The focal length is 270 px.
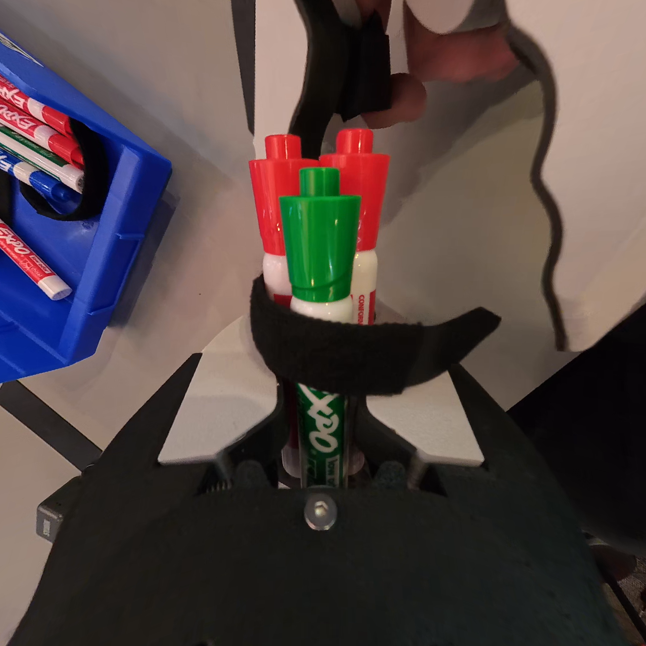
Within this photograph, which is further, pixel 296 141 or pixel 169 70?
pixel 169 70

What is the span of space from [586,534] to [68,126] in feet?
5.18

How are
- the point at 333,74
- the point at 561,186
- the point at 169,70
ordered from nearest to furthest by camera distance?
the point at 561,186, the point at 333,74, the point at 169,70

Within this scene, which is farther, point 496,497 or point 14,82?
point 14,82

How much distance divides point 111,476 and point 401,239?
0.21 meters

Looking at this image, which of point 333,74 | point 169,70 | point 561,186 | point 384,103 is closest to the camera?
point 561,186

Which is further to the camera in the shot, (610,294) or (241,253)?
(241,253)

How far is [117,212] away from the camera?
7.45 inches

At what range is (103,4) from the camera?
0.20 m

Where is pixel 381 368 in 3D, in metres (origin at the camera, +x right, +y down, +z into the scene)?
(0.015, 0.011, 0.068)

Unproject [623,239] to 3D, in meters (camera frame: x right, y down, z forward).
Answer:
(0.054, -0.015, 0.049)

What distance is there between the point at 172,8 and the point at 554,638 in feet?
1.10

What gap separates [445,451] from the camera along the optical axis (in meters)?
0.06

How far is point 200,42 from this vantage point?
193mm

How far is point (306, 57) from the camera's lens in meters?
0.08

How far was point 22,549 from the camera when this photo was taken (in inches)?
22.63

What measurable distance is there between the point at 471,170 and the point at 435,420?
18.7 centimetres

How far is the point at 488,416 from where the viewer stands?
71 millimetres

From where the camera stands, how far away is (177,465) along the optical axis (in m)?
0.06

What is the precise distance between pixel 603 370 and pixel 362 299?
1.090 feet

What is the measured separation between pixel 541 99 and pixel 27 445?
775 mm

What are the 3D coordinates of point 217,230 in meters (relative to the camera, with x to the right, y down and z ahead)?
(-0.091, -0.080, 0.233)

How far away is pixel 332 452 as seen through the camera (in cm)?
8.7
